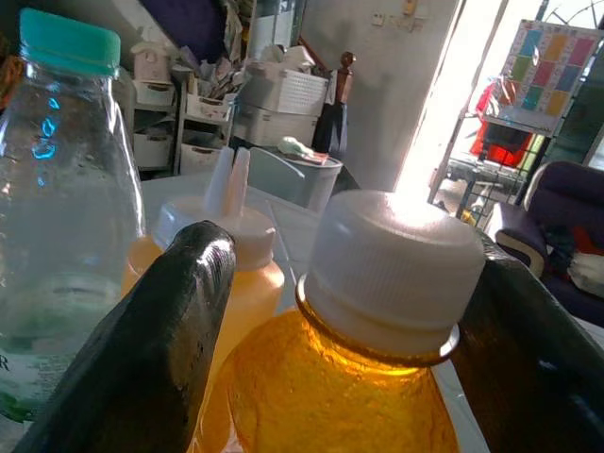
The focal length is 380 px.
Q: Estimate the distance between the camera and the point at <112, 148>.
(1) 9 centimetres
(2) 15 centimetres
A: 2
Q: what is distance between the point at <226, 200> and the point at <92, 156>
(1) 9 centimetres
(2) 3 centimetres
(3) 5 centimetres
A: 3
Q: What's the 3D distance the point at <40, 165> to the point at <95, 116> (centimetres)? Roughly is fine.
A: 3 centimetres
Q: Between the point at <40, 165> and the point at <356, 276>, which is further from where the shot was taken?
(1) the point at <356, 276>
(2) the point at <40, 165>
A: 2
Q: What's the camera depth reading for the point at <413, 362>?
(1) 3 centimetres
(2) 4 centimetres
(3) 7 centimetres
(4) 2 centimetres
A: 3
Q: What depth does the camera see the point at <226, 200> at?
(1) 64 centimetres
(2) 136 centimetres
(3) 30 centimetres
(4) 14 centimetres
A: 4
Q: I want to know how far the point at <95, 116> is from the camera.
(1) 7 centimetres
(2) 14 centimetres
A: 2
